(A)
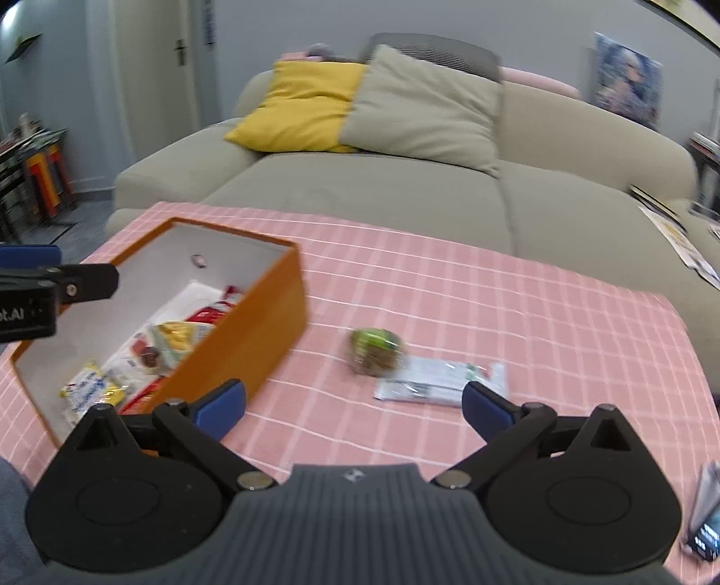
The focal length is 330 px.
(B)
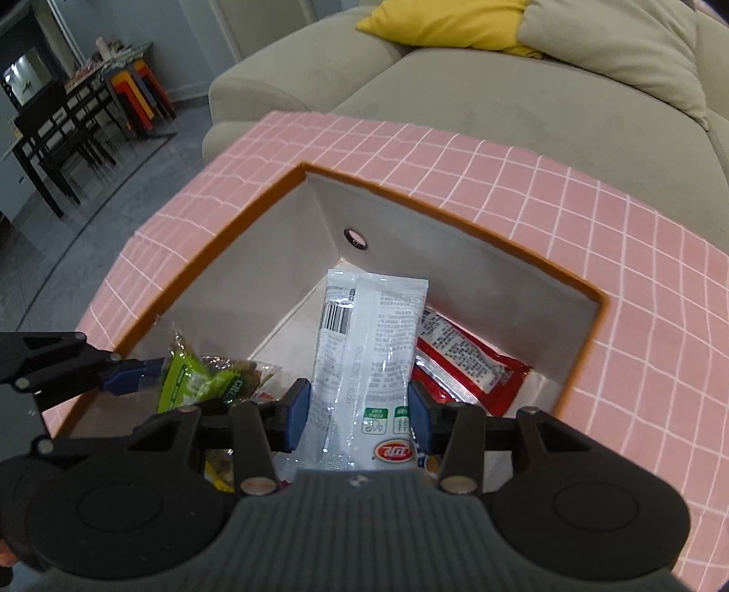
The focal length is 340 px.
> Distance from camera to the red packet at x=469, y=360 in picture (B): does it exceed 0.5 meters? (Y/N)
N
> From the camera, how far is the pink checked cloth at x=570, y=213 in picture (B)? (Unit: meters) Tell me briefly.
About 0.296 meters from the camera.
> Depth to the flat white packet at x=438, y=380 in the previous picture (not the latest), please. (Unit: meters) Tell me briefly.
Estimated at 0.338 meters.
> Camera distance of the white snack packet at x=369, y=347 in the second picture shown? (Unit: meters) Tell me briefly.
Estimated at 0.158 meters.
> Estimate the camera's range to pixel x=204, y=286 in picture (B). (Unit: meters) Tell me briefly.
Estimated at 0.208 meters.
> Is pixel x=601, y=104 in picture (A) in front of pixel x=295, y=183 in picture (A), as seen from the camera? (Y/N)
N
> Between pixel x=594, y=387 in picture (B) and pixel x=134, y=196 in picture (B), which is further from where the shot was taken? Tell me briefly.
Probably pixel x=134, y=196 in picture (B).
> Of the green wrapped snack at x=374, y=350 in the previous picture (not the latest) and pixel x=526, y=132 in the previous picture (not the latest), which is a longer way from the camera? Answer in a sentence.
Pixel x=526, y=132 in the previous picture (not the latest), it's more distant.
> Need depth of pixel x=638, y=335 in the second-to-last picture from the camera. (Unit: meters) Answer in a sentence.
Its depth is about 0.380 meters.
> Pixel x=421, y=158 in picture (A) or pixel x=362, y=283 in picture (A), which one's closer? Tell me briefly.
Pixel x=362, y=283 in picture (A), it seems.
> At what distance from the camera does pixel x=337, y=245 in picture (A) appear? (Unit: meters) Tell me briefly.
Around 0.541 meters.
